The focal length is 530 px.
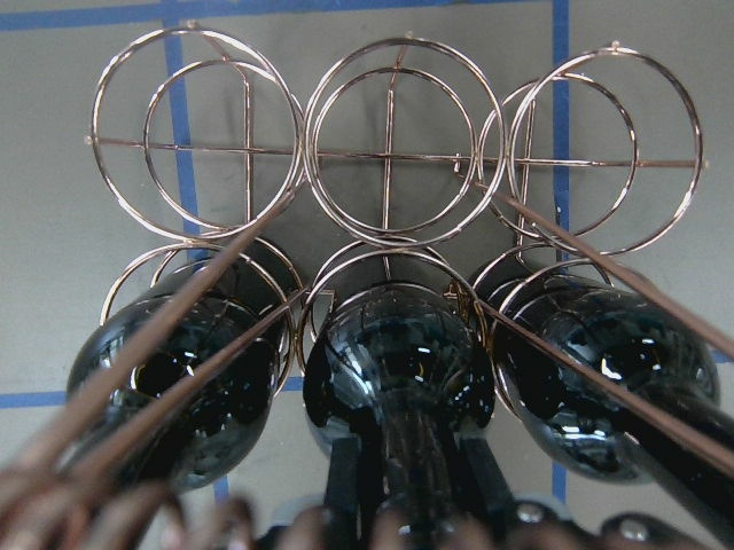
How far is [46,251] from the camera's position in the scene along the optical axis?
34.2 cm

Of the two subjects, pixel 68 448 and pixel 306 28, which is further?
pixel 306 28

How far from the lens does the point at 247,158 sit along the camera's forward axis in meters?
0.33

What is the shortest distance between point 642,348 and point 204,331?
152mm

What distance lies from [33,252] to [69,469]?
0.860ft

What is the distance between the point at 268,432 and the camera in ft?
1.21

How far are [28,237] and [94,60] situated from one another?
0.394ft

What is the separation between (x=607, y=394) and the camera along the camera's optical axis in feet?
0.59

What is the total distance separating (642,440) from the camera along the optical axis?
6.42 inches

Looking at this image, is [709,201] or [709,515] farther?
[709,201]

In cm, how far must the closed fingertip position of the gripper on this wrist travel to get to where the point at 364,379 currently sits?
3.2

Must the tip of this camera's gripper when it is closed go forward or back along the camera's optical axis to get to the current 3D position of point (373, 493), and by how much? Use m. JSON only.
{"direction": "back", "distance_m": 0.034}

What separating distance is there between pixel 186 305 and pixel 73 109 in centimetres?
20.8

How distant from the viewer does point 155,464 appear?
145 millimetres

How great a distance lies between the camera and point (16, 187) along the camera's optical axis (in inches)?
13.18

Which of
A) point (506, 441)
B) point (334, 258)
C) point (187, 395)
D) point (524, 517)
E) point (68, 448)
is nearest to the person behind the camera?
point (524, 517)

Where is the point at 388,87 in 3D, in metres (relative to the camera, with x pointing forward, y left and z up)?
(0.329, -0.012, 0.116)

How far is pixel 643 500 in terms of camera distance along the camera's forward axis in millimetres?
384

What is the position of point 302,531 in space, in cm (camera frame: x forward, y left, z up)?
(10.9, 1.4, -5.2)

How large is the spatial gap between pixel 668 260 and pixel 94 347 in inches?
13.36

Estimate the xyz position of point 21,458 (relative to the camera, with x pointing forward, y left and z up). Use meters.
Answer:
(0.367, 0.241, -0.127)

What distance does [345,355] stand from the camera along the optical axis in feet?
0.62

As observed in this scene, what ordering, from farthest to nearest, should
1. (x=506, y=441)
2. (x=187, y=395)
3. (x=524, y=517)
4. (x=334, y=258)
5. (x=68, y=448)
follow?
1. (x=506, y=441)
2. (x=334, y=258)
3. (x=187, y=395)
4. (x=68, y=448)
5. (x=524, y=517)

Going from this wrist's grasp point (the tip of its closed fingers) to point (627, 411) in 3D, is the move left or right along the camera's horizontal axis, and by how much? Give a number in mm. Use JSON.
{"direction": "right", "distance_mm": 73}

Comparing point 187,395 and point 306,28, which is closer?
point 187,395

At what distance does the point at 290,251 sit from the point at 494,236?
133mm

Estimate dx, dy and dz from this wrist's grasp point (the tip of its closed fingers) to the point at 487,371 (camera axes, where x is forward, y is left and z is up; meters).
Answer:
(0.038, -0.032, 0.022)
